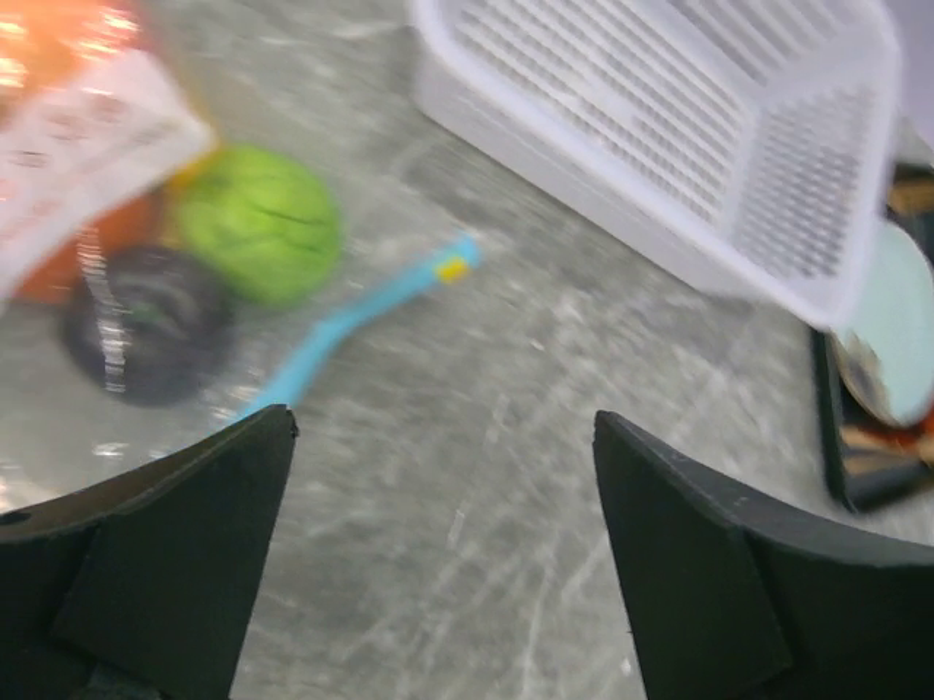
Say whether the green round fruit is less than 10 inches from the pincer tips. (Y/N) Y.
